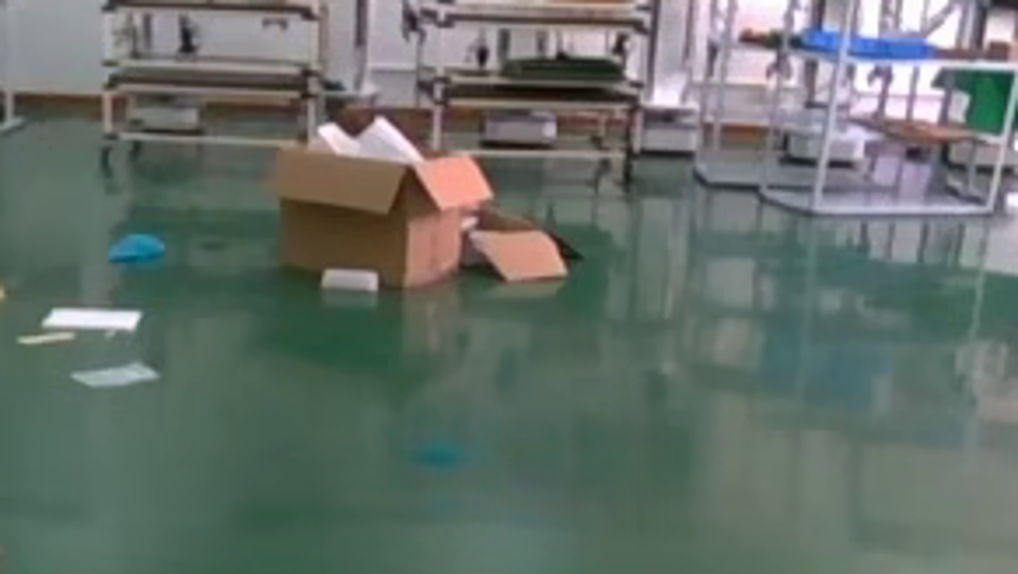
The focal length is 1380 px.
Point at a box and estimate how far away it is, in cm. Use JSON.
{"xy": [355, 215], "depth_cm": 428.0}
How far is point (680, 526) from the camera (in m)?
3.027
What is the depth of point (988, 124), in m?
6.154
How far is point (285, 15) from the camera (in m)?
6.523
